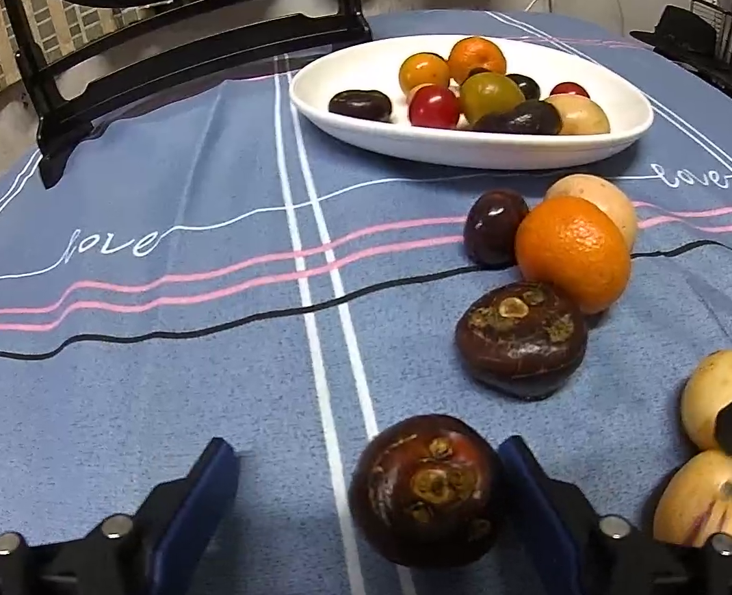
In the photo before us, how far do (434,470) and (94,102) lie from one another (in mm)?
480

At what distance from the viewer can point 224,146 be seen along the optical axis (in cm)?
27.2

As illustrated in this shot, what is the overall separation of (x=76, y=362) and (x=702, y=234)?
315 mm

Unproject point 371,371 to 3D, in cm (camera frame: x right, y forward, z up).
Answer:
(0.2, 14.3, -2.5)

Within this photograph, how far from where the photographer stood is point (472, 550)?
0.086 metres

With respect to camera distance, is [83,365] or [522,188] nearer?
[83,365]

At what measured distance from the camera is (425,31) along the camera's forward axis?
17.24 inches

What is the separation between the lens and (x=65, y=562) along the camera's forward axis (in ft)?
0.179

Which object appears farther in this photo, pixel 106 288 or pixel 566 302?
pixel 106 288

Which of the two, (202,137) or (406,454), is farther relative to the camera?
(202,137)

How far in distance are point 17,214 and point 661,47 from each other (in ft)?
4.701

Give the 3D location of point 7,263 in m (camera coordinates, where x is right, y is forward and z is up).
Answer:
(-0.254, 0.218, 0.031)

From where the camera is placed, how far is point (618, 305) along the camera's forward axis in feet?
0.493

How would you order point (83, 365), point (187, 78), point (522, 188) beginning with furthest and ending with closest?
point (187, 78) > point (522, 188) > point (83, 365)

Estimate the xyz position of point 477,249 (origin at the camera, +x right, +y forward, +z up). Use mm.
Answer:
(45, 165, 20)

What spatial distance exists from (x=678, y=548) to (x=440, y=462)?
0.202ft

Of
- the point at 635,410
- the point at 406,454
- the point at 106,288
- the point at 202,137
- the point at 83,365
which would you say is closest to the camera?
the point at 406,454

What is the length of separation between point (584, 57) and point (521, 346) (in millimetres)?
407

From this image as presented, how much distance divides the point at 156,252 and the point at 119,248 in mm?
30

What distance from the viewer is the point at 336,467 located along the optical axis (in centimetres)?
12.0

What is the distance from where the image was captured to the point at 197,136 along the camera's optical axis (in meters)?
0.294

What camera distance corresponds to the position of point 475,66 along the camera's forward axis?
0.271 meters

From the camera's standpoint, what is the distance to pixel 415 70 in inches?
10.16
